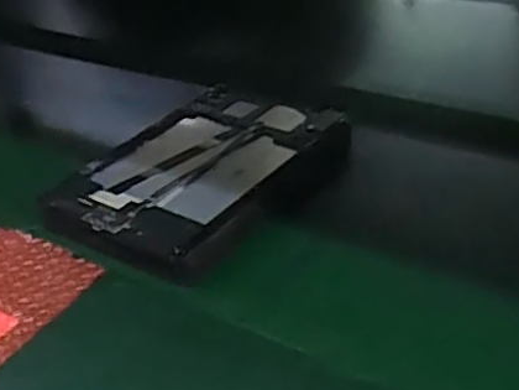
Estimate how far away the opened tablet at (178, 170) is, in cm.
61.2
